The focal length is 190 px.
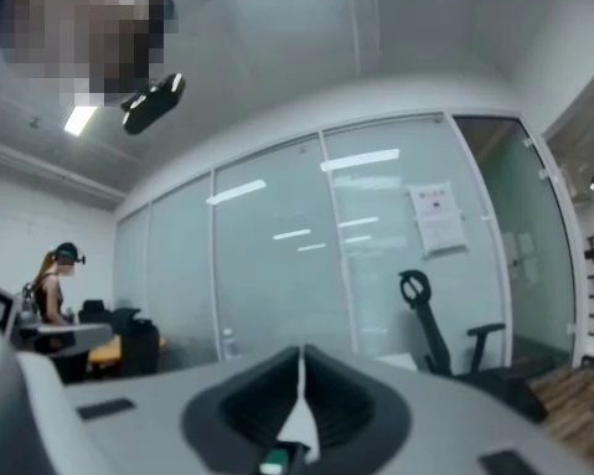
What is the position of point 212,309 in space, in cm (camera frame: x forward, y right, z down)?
(143.4, -72.1, 59.8)

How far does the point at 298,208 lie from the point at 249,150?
0.799 metres

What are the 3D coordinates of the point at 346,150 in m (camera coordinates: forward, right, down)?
(1.390, 0.383, -0.686)

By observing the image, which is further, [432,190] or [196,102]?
[196,102]

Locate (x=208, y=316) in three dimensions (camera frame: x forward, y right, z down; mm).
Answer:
(1437, -766, 671)

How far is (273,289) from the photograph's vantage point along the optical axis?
1.311 meters

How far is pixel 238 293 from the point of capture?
139.4 cm

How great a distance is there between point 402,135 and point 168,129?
3155 mm

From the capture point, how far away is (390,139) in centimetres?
130.4

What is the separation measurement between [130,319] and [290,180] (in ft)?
4.540

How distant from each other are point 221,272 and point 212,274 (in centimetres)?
9.2

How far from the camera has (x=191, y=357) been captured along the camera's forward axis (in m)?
1.412

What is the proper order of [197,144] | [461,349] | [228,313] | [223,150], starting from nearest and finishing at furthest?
[461,349], [228,313], [223,150], [197,144]

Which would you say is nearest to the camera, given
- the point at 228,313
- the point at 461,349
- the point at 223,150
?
the point at 461,349

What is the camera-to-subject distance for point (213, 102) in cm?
211.0

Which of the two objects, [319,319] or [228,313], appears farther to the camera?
[228,313]

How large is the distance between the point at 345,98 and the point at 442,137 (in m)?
0.906

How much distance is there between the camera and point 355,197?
1284mm

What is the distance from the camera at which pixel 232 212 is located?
159.0 centimetres

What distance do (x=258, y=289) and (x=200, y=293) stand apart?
613 millimetres

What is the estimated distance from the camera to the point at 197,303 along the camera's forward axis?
1.507 m

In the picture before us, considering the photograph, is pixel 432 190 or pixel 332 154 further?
pixel 332 154

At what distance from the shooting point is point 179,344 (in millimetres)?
1492
